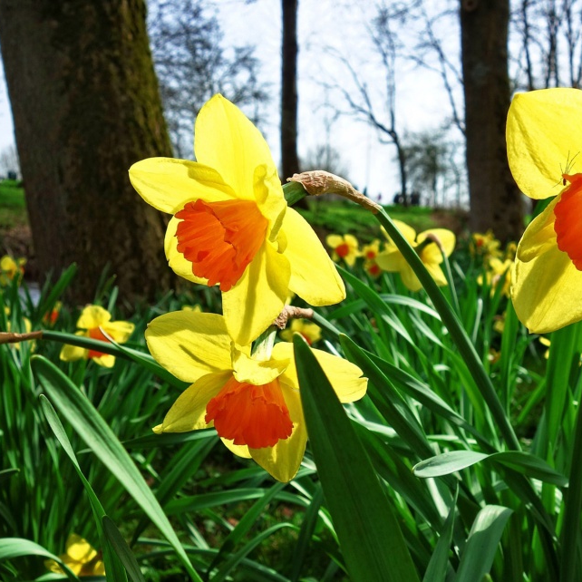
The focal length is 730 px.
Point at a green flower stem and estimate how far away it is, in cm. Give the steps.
Location: (455, 332)
Endpoints: (381, 208), (519, 450)
Size in pixels = √((519 − 381)² + (450 − 208)²) = 279 px
Real size ≈ 10.1 cm
Distance = focal length × real size / size in pixels = 730 × 10.1 / 279 = 26.4 cm
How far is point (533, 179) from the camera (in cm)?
22.9
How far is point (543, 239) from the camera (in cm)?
22.6
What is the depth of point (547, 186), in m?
0.23
